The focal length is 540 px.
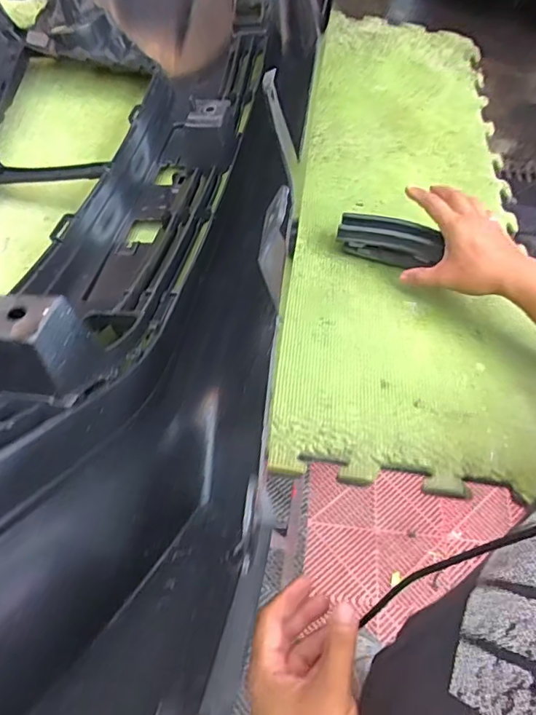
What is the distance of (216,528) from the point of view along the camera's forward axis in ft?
1.240

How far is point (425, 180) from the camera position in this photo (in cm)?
87.7

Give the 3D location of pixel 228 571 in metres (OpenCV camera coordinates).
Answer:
(-0.023, 0.122, 0.306)

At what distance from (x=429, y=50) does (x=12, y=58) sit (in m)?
0.812

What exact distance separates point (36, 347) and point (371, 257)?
50.6 centimetres

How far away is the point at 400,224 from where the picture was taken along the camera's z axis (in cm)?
69.7

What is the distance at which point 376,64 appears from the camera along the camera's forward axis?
1.045 meters

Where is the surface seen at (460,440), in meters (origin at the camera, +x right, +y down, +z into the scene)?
(0.192, 0.083, 0.534)

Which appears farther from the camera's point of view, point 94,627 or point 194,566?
point 194,566

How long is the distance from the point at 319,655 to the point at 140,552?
19.4 centimetres

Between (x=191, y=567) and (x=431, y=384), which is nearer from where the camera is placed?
(x=191, y=567)

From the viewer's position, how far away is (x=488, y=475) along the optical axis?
51.5cm

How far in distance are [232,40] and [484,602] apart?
0.939m

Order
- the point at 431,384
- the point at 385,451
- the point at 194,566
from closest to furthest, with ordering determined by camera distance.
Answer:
the point at 194,566 < the point at 385,451 < the point at 431,384

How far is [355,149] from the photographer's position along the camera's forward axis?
2.944ft

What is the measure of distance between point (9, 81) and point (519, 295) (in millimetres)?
901

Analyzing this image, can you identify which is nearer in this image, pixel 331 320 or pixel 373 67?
pixel 331 320

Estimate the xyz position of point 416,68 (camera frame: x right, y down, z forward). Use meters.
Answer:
(0.295, -0.574, 1.065)

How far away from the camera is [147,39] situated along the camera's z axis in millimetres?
1148

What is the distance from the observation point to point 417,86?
1.014 metres

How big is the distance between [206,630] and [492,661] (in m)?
0.167

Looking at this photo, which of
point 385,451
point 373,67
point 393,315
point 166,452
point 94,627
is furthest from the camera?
point 373,67

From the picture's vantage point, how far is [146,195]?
0.779m
